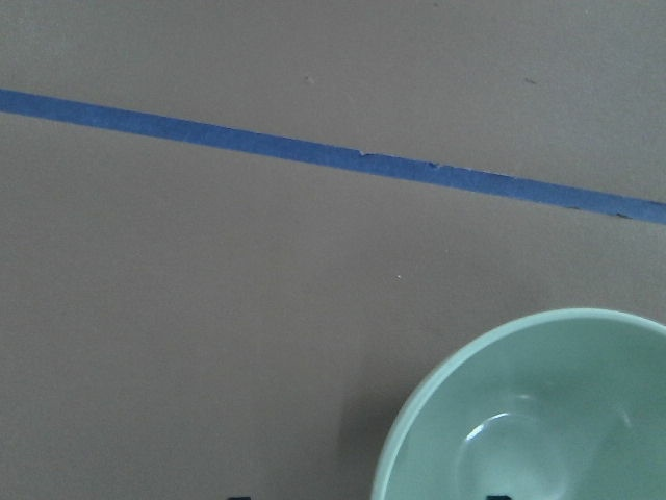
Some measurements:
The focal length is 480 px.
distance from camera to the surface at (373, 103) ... 217 mm
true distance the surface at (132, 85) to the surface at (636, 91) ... 231 mm
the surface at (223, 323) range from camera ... 197 mm
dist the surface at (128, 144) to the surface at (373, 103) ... 107 mm
